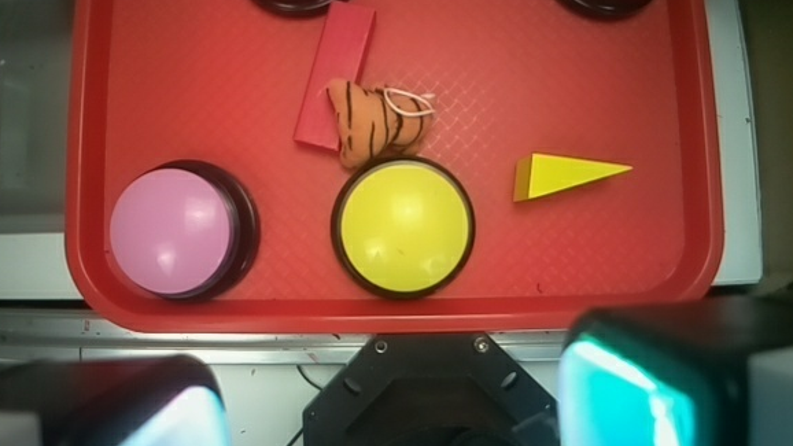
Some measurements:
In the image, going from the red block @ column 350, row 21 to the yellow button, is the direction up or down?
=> down
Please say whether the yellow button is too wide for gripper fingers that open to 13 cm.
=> no
